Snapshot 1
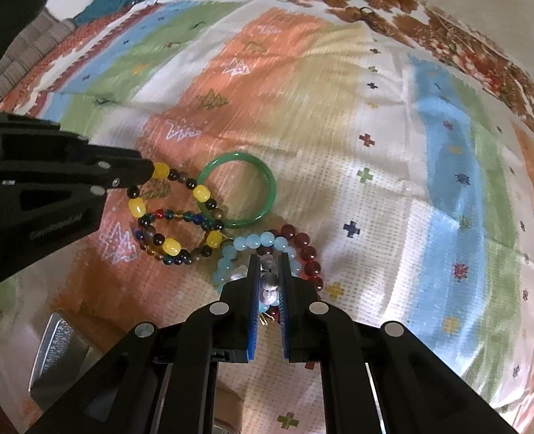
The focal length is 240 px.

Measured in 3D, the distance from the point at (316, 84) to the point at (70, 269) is 14 inches.
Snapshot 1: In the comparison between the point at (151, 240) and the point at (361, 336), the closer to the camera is the point at (361, 336).
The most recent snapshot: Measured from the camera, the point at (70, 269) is 7 inches away.
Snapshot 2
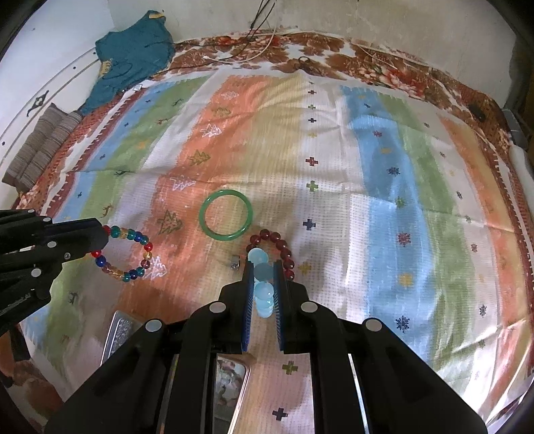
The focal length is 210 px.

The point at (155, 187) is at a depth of 11 inches.
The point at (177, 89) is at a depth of 19 inches.
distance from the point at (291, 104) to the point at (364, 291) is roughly 15 inches
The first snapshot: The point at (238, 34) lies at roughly 13 inches from the camera.
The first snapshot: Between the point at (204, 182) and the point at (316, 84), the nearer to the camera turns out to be the point at (204, 182).
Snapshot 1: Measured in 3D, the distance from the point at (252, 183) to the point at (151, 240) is 4 inches.
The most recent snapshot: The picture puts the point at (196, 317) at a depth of 3 inches.
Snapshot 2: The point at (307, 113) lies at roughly 15 inches from the camera.
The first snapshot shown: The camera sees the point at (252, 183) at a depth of 9 inches.
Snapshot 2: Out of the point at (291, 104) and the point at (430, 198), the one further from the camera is the point at (291, 104).
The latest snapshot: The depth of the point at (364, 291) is 9 inches.
